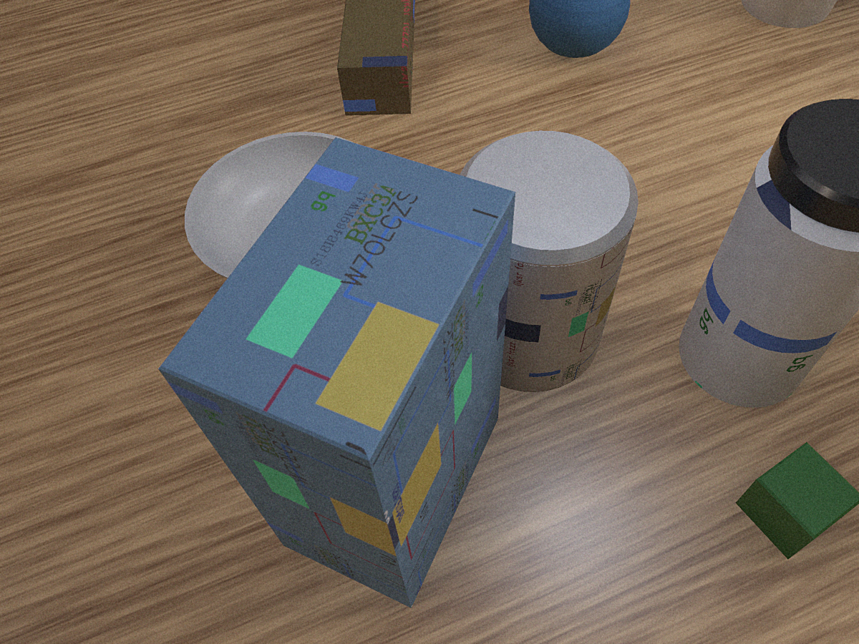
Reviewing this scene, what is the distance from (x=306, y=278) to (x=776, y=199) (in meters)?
0.172

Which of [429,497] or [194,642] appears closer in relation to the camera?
[429,497]

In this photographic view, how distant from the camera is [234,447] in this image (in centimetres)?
22.5

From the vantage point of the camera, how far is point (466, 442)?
29.6 centimetres

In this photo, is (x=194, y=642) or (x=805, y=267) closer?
(x=805, y=267)

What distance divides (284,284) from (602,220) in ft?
0.442

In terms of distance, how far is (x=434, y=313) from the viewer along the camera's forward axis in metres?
0.199

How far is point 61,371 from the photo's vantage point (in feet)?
1.260

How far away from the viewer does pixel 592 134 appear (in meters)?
0.466

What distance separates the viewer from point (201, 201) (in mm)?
418

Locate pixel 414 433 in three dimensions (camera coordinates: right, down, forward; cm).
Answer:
(-0.4, 3.2, 20.9)

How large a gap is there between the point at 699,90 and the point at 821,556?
0.308 m

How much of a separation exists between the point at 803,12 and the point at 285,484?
490mm

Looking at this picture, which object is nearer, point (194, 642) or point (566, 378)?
point (194, 642)

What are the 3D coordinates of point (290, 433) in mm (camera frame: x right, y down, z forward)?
(-36, 29, 188)

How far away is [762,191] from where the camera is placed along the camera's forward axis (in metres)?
0.267

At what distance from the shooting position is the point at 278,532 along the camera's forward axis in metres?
0.306
